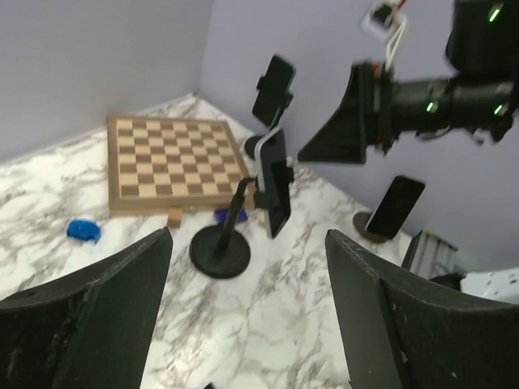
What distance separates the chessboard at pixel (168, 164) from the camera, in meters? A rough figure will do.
~0.67 m
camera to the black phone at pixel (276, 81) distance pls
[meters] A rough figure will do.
~0.67 m
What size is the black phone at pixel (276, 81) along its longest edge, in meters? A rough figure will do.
~0.14 m
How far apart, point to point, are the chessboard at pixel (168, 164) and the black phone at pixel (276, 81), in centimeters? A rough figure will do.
~29 cm
